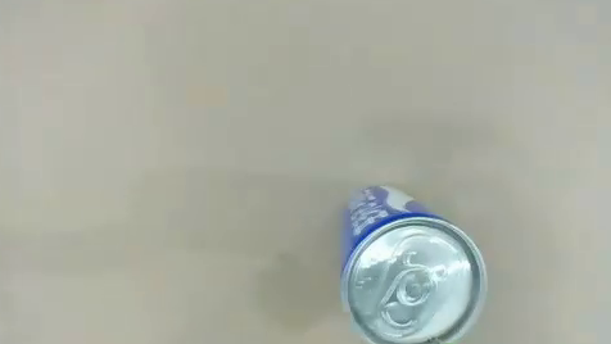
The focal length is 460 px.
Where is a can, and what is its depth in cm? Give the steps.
Position in the image: (411, 280)
Endpoints: (343, 266), (485, 281)
Span in the image = √((485 − 343)² + (281 − 266)²) = 143 px
Physical span ≈ 5.3 cm
Depth = focal length × physical span ÷ span in the image = 460 × 5.3 ÷ 143 = 17.0 cm
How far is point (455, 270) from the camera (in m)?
0.16
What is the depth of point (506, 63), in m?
0.27
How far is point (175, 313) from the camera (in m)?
0.31
